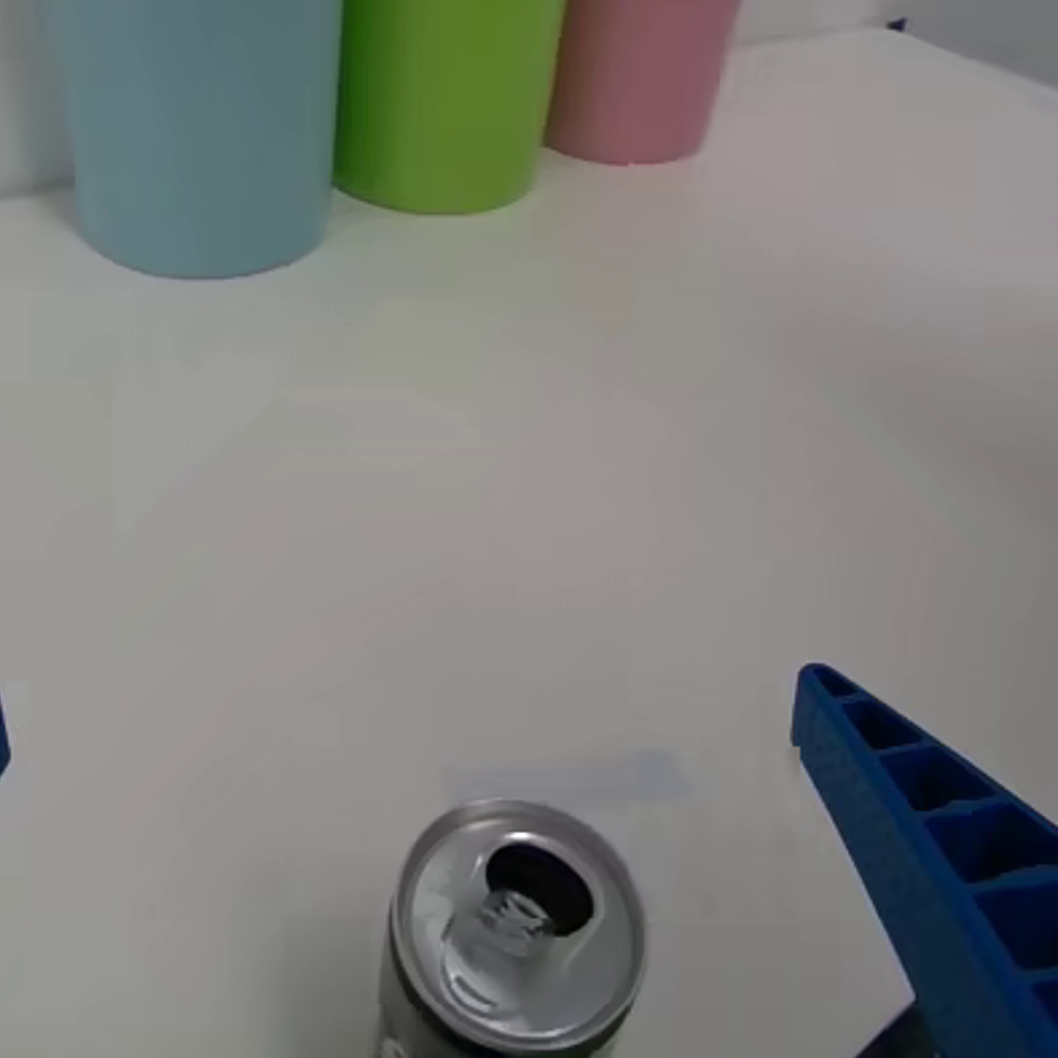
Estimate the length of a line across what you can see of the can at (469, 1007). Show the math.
True size ≈ 5.1 cm
Edge pixels: (380, 996), (622, 1027)
Size in pixels = sqrt((622 - 380)^2 + (1027 - 996)^2) = 244 px
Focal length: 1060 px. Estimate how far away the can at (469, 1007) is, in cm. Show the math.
Depth = focal length * true size / size in pixels = 1060 * 5.1 / 244 = 22.2 cm
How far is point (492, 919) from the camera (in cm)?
21.6
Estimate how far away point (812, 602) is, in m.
0.434
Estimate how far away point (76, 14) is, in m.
0.524
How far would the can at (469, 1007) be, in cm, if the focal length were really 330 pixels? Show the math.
Depth = focal length * true size / size in pixels = 330 * 5.1 / 244 = 6.9 cm
